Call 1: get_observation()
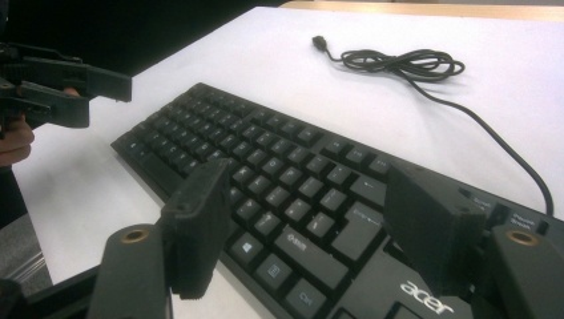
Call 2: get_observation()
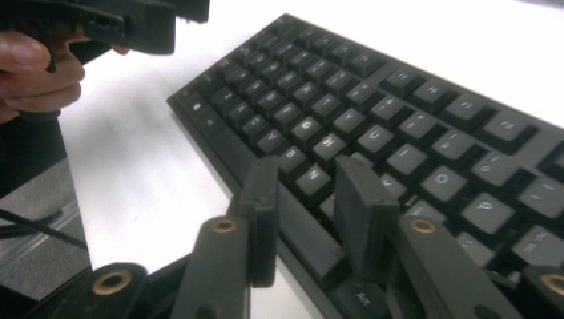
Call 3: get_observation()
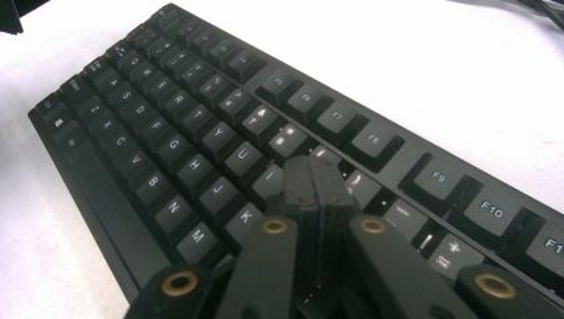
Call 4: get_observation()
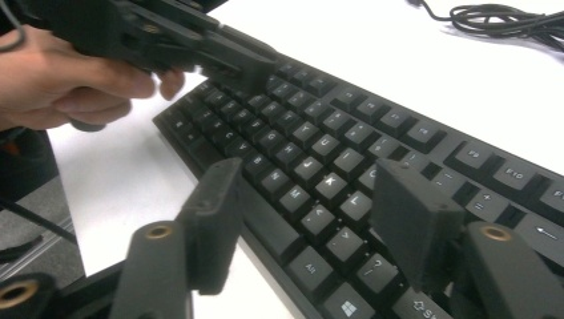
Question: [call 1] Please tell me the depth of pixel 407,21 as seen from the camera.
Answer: The camera is separated from pixel 407,21 by 0.381 metres.

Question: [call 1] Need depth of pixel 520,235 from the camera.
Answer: Pixel 520,235 appears at a camera distance of 0.064 metres.

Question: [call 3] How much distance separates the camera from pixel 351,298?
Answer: Pixel 351,298 has a depth from the camera of 0.071 metres.

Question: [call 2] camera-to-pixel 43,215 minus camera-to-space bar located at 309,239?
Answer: The depth gap between the space bar located at 309,239 and the farther pixel 43,215 is 1.057 metres.

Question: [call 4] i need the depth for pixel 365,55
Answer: Pixel 365,55 sits 0.255 metres from the camera.

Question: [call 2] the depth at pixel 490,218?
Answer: The camera is separated from pixel 490,218 by 0.110 metres.

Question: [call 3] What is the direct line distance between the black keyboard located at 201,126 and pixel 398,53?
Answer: Straight-line distance, the black keyboard located at 201,126 to pixel 398,53: 0.117 metres.

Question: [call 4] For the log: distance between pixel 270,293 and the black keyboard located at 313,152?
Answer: A string stretched from pixel 270,293 to the black keyboard located at 313,152 would measure 0.085 metres.

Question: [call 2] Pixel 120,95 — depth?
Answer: Pixel 120,95 has a depth from the camera of 0.284 metres.

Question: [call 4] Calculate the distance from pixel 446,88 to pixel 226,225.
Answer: The vector from pixel 446,88 to pixel 226,225 has a length of 0.197 metres.

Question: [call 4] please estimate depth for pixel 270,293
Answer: Pixel 270,293 is at a depth of 0.150 metres.

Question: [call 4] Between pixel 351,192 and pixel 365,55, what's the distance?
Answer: The straight-line distance between pixel 351,192 and pixel 365,55 is 0.151 metres.

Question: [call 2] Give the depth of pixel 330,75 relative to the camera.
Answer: Measured from the camera, pixel 330,75 is 0.190 metres away.

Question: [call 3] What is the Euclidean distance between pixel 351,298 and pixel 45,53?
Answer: The direct distance between pixel 351,298 and pixel 45,53 works out to 0.314 metres.

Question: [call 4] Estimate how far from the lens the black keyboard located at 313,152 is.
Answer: The z-distance from the camera to the black keyboard located at 313,152 is 0.182 metres.

